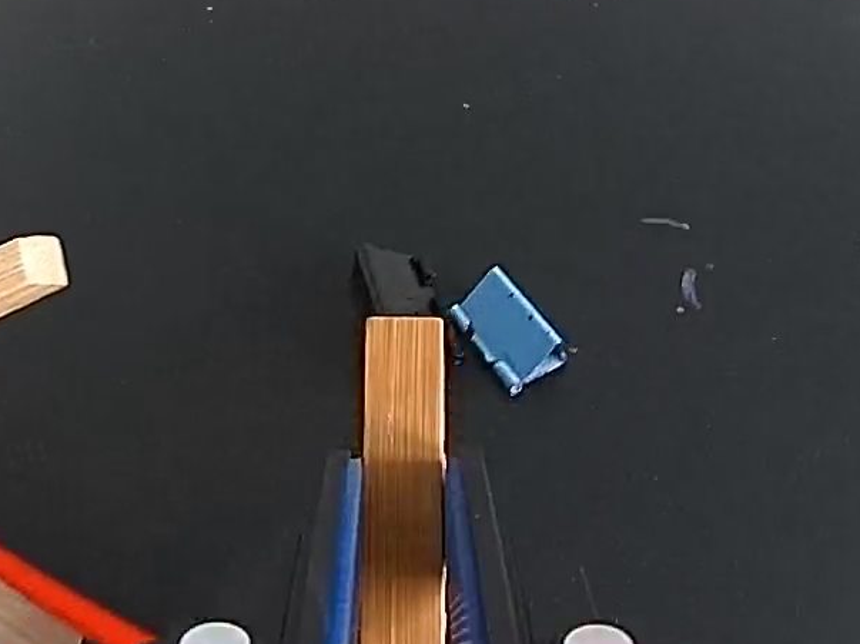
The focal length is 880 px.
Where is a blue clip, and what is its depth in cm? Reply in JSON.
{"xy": [494, 314], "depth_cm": 25.2}
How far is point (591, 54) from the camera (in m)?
0.327
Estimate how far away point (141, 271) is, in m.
0.285
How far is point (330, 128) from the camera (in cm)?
31.6
